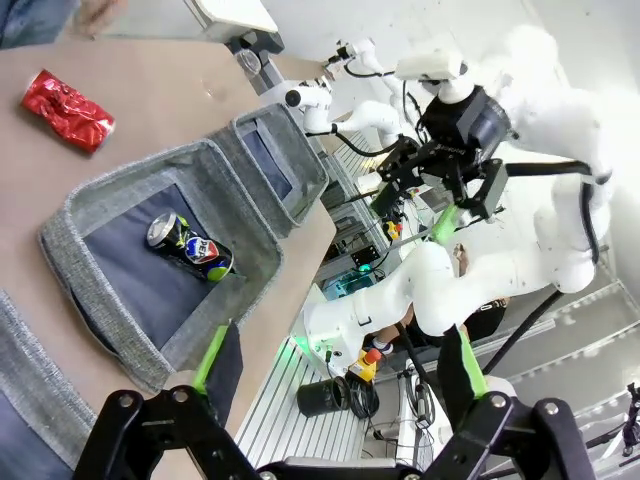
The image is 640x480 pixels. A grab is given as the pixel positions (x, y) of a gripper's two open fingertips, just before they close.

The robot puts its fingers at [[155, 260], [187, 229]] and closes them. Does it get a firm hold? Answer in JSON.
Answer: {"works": true}

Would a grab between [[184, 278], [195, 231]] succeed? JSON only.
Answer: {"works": true}

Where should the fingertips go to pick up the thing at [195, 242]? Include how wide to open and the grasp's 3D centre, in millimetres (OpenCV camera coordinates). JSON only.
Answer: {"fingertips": [[156, 205], [170, 269]], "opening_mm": 89, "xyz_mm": [-202, -10, 427]}

